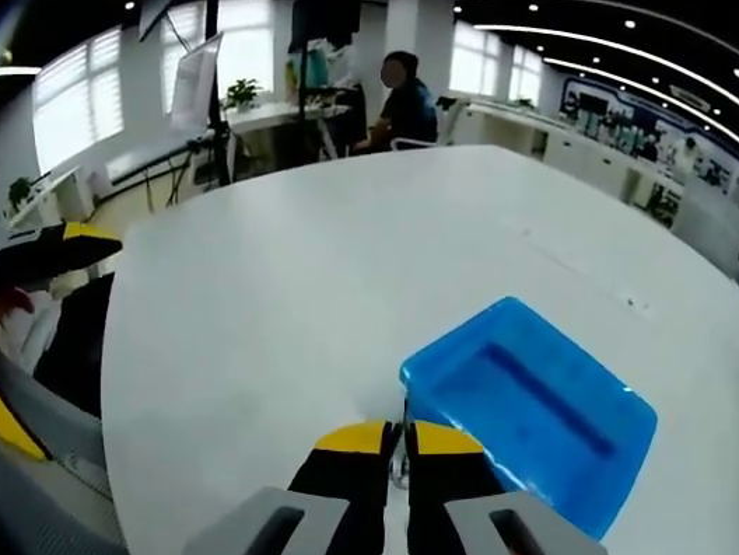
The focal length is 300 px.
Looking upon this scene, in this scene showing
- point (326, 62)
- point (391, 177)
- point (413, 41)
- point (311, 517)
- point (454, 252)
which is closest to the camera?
point (311, 517)

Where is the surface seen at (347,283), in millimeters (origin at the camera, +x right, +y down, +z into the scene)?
(-24, 7, 321)

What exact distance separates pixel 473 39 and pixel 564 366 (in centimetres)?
573.3

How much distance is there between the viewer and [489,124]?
2.524m

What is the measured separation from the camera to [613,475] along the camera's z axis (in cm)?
11.6

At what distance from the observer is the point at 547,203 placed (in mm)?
535

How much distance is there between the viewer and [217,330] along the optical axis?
10.39 inches

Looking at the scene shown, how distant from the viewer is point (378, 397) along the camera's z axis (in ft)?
0.705

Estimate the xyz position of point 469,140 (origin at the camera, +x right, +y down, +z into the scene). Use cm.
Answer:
(97.4, -137.0, 261.0)

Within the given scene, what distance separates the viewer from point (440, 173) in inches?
24.89

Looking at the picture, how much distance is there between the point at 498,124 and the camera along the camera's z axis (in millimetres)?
2567

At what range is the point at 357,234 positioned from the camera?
40.5cm

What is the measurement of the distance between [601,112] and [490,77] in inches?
85.26

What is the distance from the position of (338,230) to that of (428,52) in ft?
12.250

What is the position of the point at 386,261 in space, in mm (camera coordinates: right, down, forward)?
(21, -19, 355)

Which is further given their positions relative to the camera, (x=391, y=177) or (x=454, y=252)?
(x=391, y=177)

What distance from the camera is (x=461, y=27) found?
351.1cm

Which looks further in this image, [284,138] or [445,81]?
[445,81]

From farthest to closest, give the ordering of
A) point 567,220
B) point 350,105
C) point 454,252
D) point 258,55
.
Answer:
1. point 258,55
2. point 350,105
3. point 567,220
4. point 454,252

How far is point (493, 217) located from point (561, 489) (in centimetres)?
41.9

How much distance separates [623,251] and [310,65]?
1628mm

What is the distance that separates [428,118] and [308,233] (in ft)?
5.179

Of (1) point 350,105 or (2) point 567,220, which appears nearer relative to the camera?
(2) point 567,220
